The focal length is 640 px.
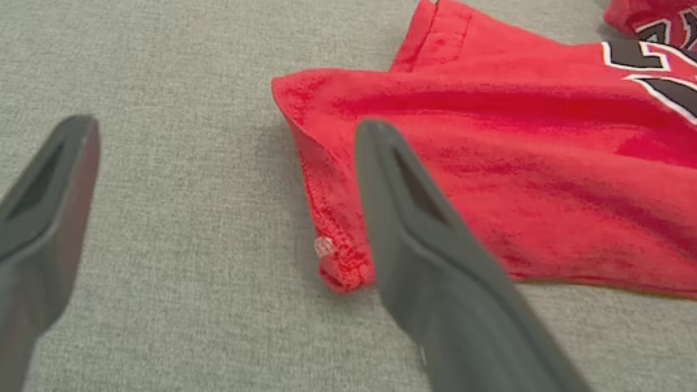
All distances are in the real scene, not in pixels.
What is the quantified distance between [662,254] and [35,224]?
0.775 ft

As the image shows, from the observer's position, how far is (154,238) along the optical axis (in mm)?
230

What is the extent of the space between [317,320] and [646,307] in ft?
0.40

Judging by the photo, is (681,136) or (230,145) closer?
(230,145)

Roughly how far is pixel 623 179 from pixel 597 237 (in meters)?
0.02

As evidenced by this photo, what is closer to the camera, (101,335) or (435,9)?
(101,335)

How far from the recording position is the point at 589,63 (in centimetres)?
33.2

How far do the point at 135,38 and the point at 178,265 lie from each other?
0.14m

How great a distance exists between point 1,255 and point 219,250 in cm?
16.1

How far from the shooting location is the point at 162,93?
0.923 ft

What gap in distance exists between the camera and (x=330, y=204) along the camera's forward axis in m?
0.22

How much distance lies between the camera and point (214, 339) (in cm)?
21.4

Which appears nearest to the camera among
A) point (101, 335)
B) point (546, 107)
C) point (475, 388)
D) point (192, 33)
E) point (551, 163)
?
point (475, 388)

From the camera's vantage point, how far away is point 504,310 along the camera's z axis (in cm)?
7.7

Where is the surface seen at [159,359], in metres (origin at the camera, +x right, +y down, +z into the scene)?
(-0.060, 0.053, 0.205)

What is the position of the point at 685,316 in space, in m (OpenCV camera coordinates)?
(0.119, 0.042, 0.266)

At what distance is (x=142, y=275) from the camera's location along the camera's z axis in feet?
0.72

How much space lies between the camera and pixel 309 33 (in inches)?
13.52

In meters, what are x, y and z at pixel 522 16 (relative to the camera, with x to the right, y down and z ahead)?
(0.105, -0.110, 0.409)

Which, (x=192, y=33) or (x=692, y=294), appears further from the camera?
(x=192, y=33)

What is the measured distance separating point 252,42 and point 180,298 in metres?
0.16

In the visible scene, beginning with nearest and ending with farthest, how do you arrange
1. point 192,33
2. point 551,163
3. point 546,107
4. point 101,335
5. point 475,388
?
point 475,388 < point 101,335 < point 551,163 < point 546,107 < point 192,33

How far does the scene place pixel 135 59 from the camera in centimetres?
29.6
